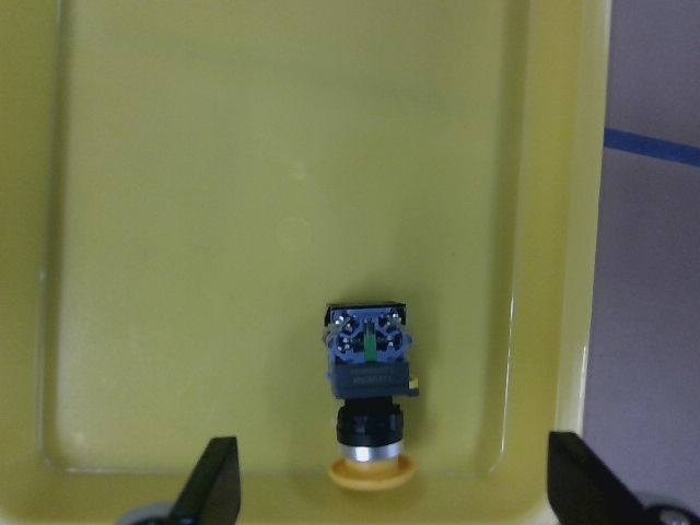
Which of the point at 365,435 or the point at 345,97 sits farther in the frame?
the point at 345,97

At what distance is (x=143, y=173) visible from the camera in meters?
0.228

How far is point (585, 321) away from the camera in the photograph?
22.4 cm

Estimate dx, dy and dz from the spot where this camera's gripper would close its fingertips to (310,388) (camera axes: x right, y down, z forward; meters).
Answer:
(-0.032, 0.002, 0.079)

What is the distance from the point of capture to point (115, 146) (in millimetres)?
226

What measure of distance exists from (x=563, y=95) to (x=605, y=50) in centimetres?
2.4

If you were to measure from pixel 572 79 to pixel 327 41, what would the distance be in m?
0.112

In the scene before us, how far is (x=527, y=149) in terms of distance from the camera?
24.6cm

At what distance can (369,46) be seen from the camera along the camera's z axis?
0.238 meters

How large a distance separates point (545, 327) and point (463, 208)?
6.7 cm

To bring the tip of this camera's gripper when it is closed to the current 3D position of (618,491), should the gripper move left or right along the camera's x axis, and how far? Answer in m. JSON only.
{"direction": "right", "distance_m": 0.047}

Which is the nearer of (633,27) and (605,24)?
(605,24)

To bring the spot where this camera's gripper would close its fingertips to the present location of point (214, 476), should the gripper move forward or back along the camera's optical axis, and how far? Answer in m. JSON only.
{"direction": "back", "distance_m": 0.037}

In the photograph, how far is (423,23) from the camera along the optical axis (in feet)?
0.789

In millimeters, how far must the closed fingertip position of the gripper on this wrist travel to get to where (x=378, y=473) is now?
66

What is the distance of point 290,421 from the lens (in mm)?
239

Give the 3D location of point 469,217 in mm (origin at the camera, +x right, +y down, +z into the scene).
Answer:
(57, -22, 246)

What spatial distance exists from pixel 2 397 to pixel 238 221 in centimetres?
12.0

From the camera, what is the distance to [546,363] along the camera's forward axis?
232mm

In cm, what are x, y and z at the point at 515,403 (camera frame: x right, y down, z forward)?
(7.9, 6.8, 24.7)

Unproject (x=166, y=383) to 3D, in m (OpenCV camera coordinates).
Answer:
(-0.085, 0.055, 0.232)

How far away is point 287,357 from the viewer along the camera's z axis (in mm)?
238

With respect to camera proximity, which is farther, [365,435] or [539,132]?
[539,132]

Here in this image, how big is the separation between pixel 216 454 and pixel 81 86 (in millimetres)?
177

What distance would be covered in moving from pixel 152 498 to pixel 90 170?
0.479ft
